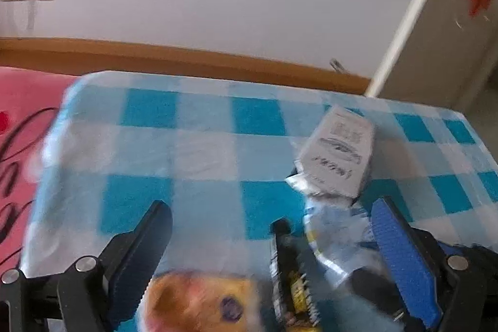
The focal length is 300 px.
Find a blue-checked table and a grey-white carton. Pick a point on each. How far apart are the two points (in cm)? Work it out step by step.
Blue-checked table: pixel (198, 146), depth ≈ 26.4 cm
Grey-white carton: pixel (336, 154), depth ≈ 23.3 cm
Offset in the image plane ≈ 11.9 cm
Depth offset = 26.4 - 23.3 = 3.1 cm
Distance = sqrt(offset in the image plane^2 + depth offset^2) = sqrt(11.9^2 + 3.1^2) = 12.3 cm
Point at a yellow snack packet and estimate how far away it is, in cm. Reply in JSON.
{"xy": [200, 315], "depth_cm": 15.2}
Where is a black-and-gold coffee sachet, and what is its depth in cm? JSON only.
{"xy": [299, 311], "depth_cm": 17.0}
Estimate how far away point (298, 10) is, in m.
1.30
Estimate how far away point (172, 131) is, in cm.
26.9
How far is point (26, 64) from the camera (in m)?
1.10
